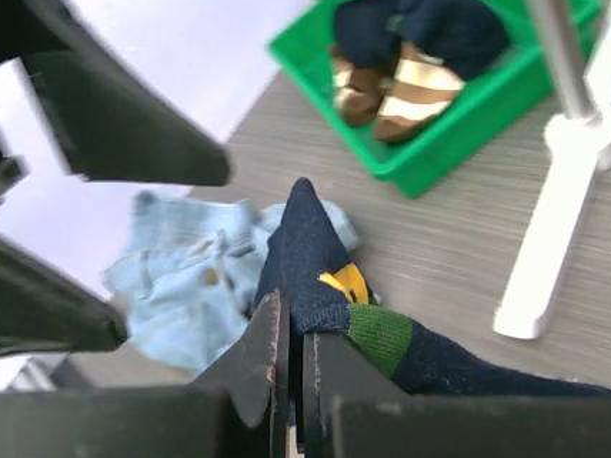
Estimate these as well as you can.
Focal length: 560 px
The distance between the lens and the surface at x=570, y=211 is 422 millimetres.
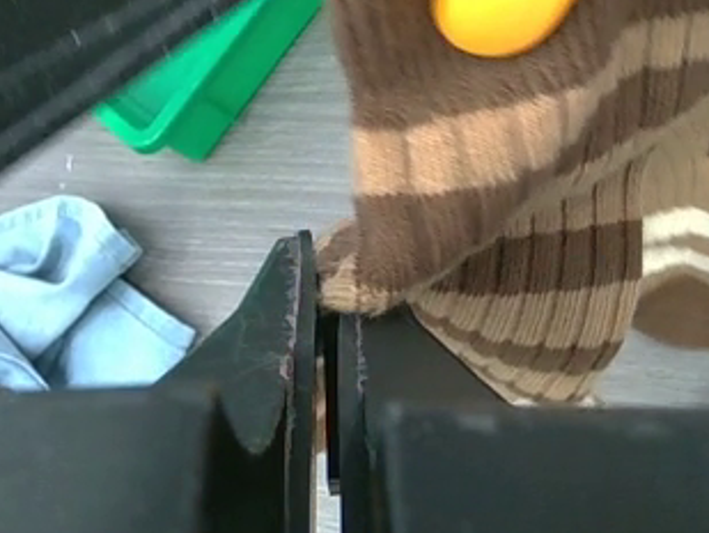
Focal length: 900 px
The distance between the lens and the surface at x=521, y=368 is 163 millimetres.
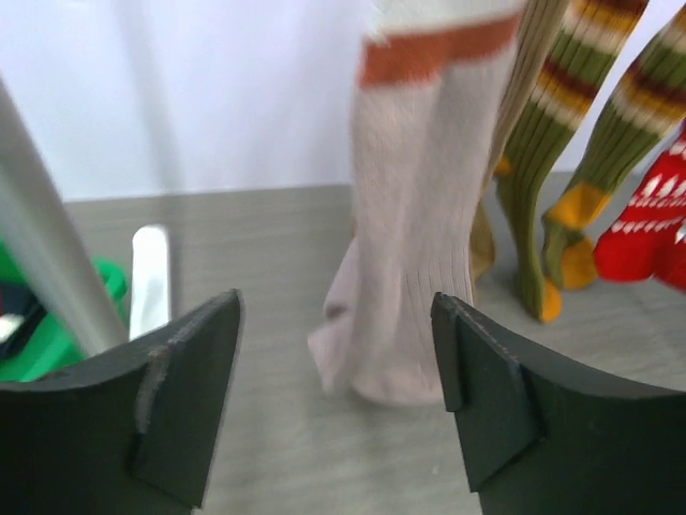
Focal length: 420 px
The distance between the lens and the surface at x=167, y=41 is 361 millimetres.
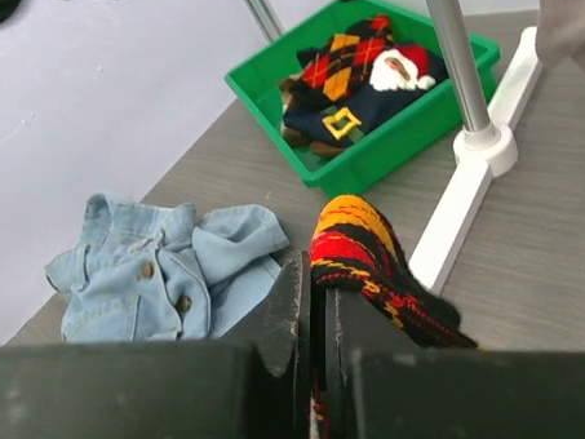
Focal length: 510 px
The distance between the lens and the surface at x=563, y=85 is 501 millimetres.
